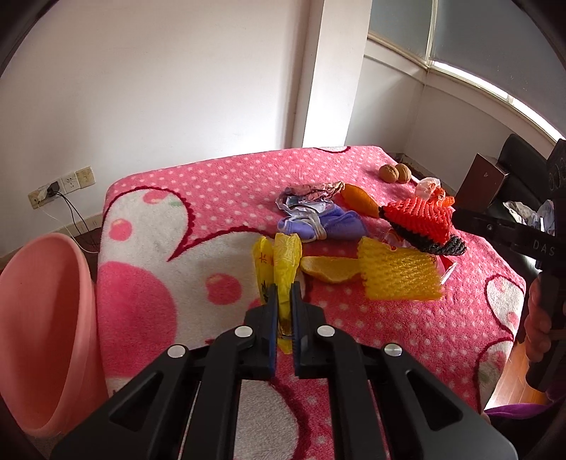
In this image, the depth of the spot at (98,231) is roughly 77.5 cm.
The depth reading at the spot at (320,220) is 21.3 cm.
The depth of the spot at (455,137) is 120.1 cm.
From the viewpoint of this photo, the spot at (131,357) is 10.9 cm away.
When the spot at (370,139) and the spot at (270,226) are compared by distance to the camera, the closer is the spot at (270,226).
